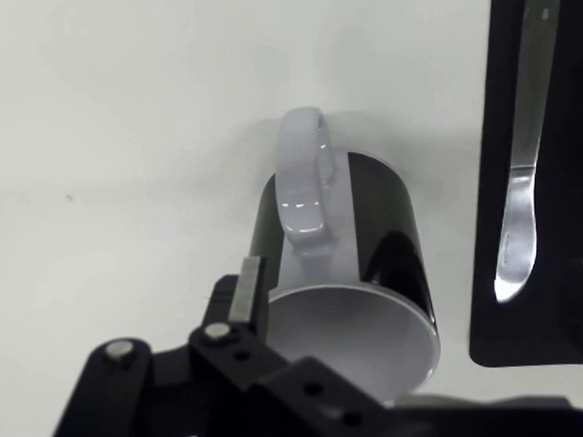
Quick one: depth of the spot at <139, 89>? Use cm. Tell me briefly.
28.2cm.
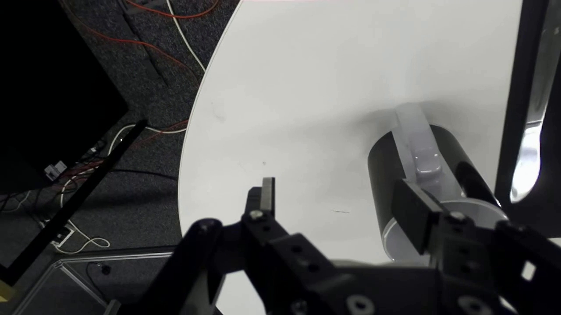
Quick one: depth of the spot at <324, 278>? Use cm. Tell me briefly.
8.5cm.
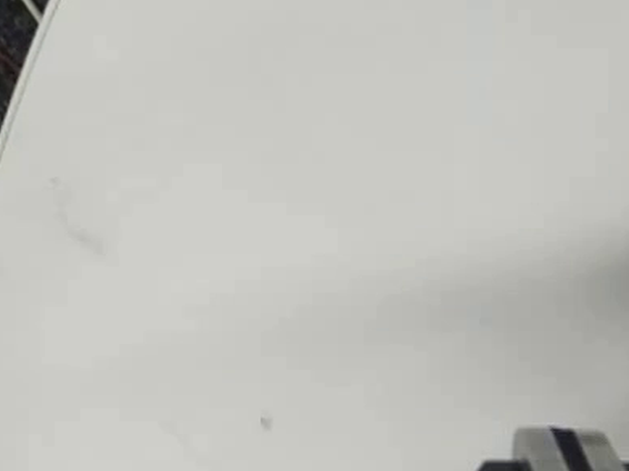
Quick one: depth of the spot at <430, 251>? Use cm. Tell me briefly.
28.3cm.
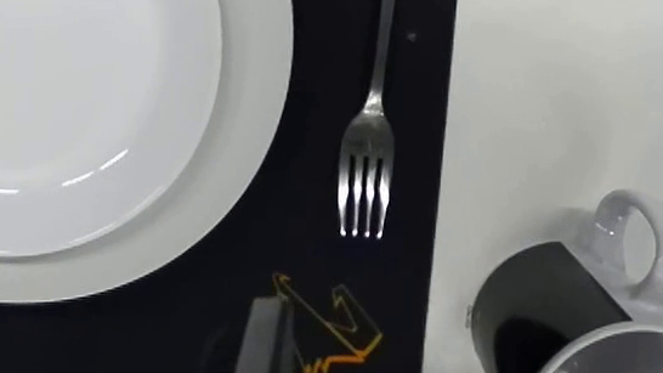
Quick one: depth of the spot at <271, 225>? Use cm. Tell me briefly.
43.6cm.
